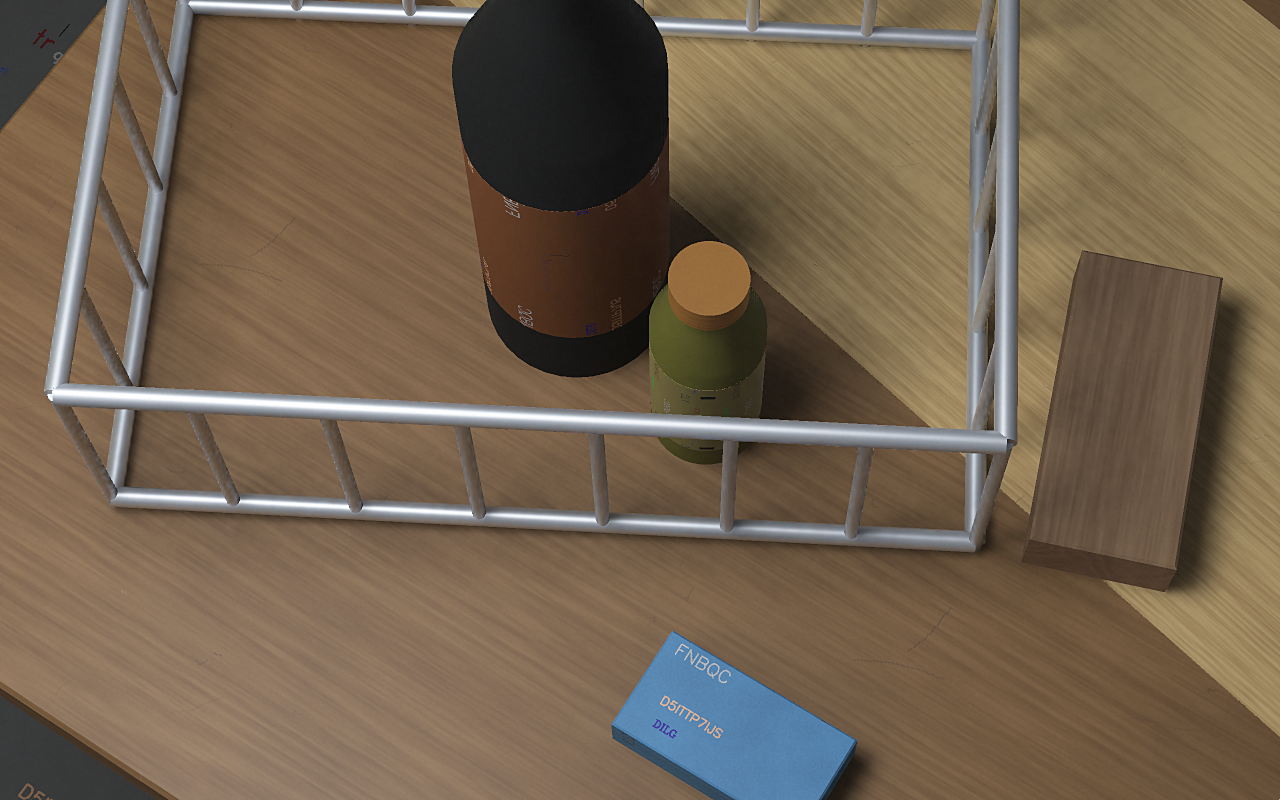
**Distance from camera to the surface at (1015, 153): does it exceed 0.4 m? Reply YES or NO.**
YES

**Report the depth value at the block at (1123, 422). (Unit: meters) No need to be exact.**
about 1.03 m

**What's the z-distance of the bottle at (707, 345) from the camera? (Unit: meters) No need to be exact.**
about 0.96 m

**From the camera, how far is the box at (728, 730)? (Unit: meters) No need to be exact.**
about 1.00 m

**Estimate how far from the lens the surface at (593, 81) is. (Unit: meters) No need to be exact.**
about 0.88 m

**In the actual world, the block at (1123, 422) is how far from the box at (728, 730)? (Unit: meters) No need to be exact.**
about 0.20 m

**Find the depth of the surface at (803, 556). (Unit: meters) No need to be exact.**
about 1.04 m

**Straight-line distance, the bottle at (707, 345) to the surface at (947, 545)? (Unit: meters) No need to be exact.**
about 0.14 m

